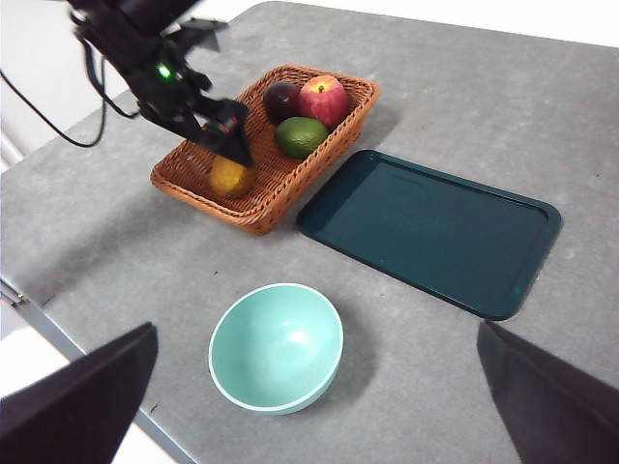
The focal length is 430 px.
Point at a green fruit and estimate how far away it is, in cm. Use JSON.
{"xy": [300, 135], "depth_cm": 56.3}
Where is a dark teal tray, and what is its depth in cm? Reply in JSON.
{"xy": [469, 242], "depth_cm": 47.4}
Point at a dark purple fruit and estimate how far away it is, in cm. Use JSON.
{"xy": [280, 99], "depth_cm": 61.1}
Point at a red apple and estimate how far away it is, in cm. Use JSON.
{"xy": [323, 97], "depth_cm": 57.8}
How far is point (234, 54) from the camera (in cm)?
86.3
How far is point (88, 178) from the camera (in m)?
0.681
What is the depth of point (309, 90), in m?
0.587
